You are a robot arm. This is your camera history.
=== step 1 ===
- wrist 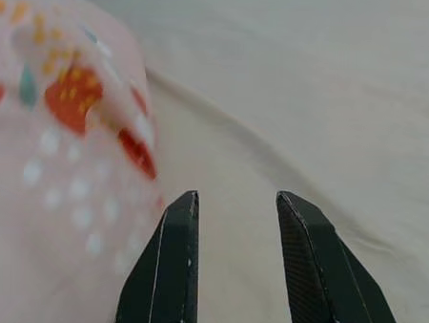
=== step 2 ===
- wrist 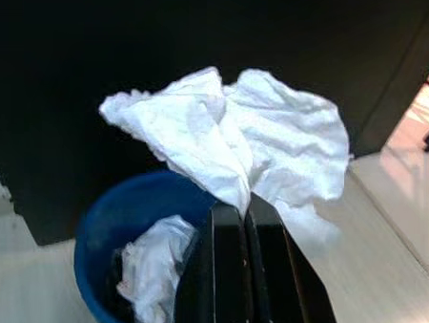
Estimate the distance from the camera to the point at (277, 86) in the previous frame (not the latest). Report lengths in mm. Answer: Around 447 millimeters.
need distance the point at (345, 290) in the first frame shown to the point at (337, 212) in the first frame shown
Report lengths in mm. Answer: Around 224 millimeters.
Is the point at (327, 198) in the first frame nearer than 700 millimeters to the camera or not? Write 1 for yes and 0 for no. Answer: 1
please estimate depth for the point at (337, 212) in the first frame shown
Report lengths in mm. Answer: Around 289 millimeters.
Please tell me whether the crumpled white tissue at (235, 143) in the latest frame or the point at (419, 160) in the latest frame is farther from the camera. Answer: The point at (419, 160) in the latest frame.
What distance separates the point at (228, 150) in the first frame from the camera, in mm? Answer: Around 355 millimeters.
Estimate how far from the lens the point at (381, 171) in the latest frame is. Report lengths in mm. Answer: Around 1114 millimeters.
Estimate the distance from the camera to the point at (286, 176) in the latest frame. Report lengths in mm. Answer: Around 131 millimeters.
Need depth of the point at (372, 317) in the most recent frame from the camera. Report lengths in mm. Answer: Around 849 millimeters.
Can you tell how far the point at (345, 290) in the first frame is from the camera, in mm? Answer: Around 74 millimeters.
